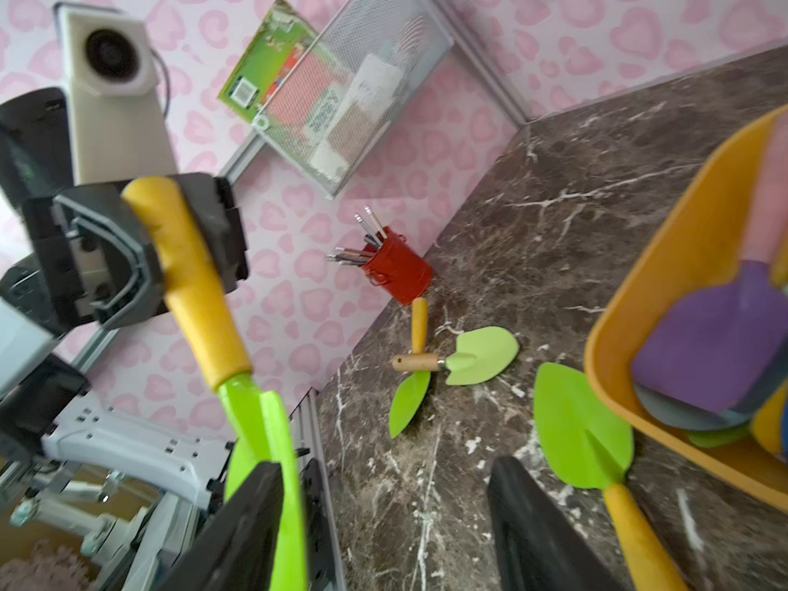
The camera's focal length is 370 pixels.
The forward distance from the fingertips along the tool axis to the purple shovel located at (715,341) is 5.2 inches.
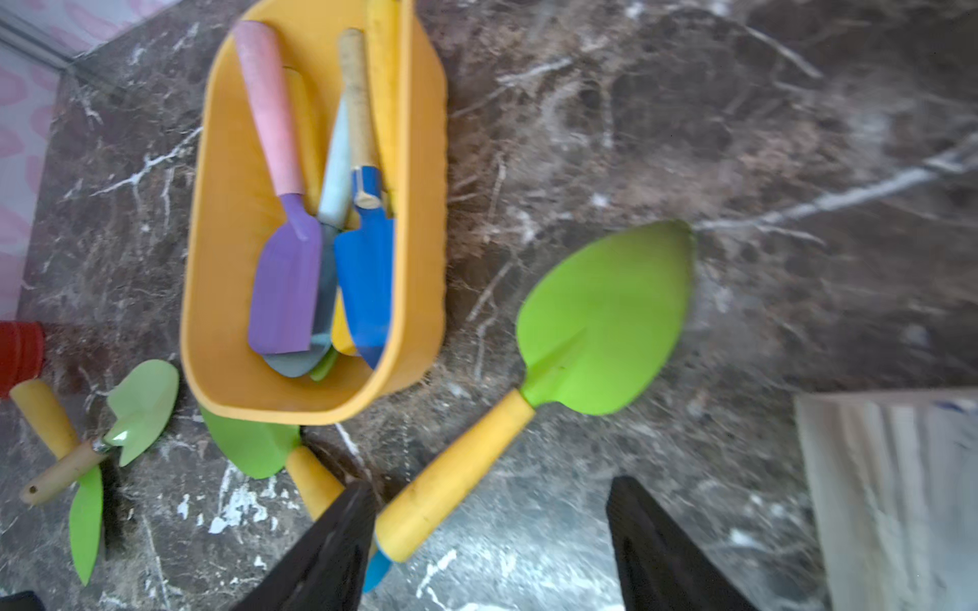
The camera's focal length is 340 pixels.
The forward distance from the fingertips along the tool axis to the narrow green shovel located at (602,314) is 3.8 inches.
